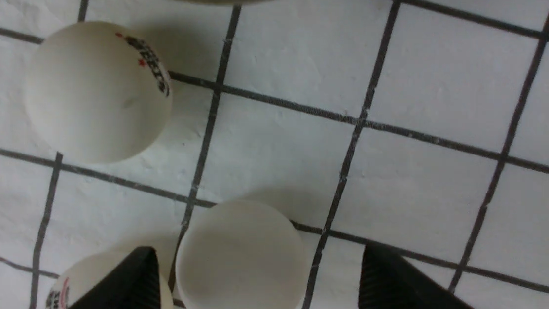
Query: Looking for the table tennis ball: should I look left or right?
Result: left
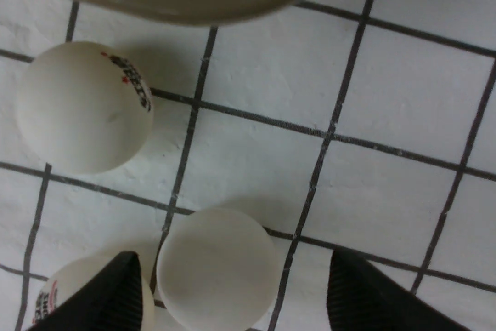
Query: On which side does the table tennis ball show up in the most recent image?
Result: left
